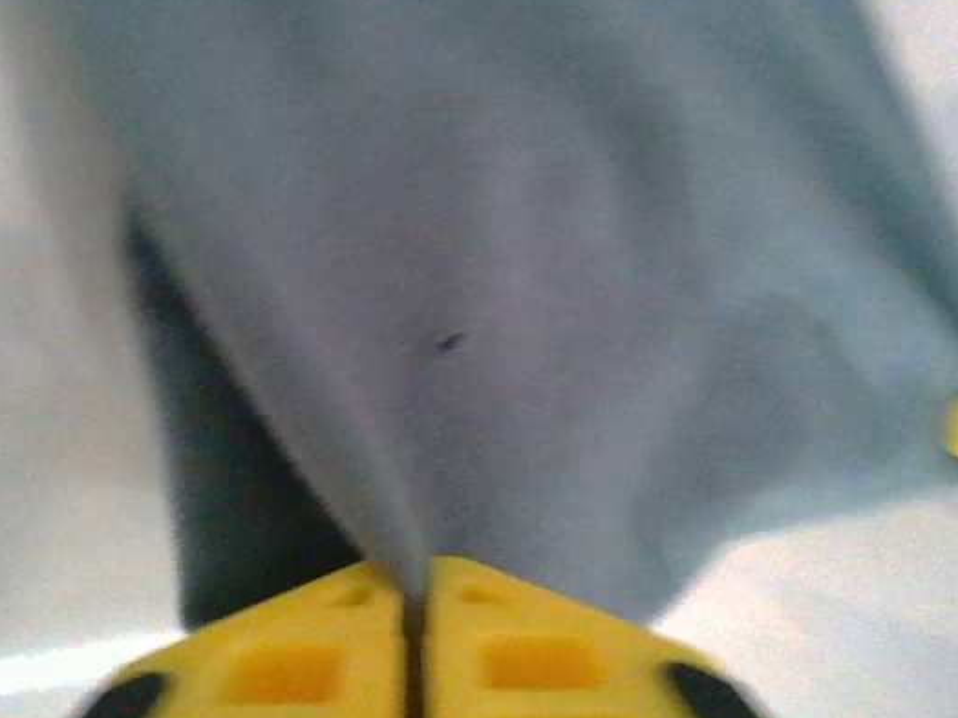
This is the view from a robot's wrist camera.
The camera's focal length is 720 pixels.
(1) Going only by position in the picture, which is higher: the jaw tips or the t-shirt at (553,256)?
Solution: the t-shirt at (553,256)
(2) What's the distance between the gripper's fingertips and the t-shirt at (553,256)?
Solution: 8.1 centimeters
